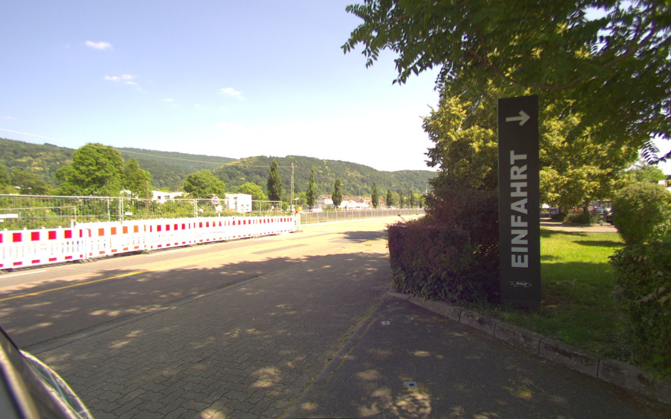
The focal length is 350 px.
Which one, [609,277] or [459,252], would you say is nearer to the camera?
[459,252]

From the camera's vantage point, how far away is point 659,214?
1137 cm

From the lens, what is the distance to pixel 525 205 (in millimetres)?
4728

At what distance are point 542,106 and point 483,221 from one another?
5.43ft

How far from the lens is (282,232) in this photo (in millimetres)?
21217

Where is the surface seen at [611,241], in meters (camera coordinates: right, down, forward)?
(10.20, 1.16, 12.66)

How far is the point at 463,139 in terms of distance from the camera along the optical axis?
53.2ft

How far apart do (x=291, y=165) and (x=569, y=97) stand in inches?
2263

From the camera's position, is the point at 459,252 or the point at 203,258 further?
the point at 203,258

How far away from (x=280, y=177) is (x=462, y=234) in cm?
3024

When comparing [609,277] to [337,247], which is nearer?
[609,277]

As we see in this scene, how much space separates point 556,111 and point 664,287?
436 cm

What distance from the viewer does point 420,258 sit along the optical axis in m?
5.07

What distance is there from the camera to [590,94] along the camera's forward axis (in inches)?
140

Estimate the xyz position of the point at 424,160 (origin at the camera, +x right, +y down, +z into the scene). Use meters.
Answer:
(4.72, -2.32, 17.40)

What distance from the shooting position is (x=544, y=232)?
15.3ft

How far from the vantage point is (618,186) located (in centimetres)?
1450

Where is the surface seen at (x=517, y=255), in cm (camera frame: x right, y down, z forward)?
(256, 63, 478)

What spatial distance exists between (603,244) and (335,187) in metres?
36.0

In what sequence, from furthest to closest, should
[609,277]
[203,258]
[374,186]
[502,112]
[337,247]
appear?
1. [374,186]
2. [337,247]
3. [203,258]
4. [609,277]
5. [502,112]

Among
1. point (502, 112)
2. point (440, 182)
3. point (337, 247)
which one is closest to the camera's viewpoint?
point (502, 112)

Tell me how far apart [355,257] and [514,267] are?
253 inches

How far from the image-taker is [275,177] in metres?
33.5
